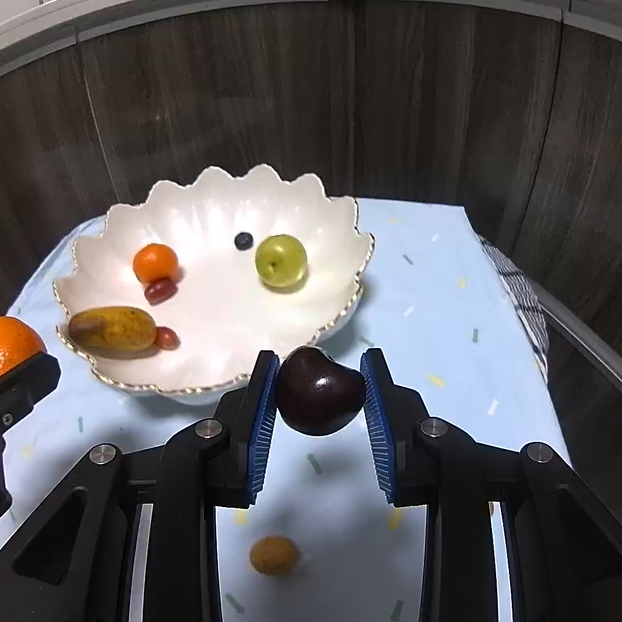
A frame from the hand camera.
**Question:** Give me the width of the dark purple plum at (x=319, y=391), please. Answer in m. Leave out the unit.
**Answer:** 0.028

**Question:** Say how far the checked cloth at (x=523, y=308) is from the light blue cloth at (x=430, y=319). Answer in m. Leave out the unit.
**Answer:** 0.102

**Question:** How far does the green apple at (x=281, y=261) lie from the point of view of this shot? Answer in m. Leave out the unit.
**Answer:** 0.310

